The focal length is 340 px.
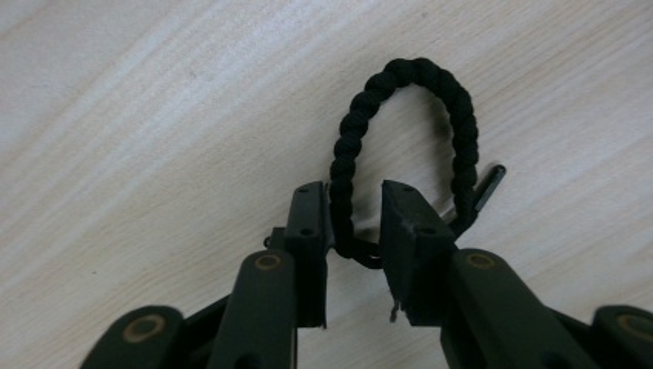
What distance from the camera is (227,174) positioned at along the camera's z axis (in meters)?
0.115

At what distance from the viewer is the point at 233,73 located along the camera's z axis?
0.107 m

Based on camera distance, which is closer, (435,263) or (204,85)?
(435,263)

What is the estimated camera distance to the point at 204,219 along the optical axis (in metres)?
0.118

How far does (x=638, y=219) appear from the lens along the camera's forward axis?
12.4 cm

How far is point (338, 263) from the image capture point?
12.4 cm

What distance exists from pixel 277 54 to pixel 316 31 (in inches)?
0.56

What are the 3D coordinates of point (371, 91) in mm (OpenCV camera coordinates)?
(13, -26, 93)

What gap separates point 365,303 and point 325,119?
71mm

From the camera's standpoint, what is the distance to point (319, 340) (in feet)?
0.431

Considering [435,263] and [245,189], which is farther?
[245,189]

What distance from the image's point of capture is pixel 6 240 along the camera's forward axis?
11.8cm

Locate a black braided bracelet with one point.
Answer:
(401, 76)

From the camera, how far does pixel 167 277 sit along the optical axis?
12.3 centimetres

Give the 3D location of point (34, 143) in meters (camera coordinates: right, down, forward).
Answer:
(-0.097, -0.014, 0.110)

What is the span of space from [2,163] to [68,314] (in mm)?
59

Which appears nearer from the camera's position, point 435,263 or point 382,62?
point 435,263

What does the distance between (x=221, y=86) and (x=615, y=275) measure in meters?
0.163
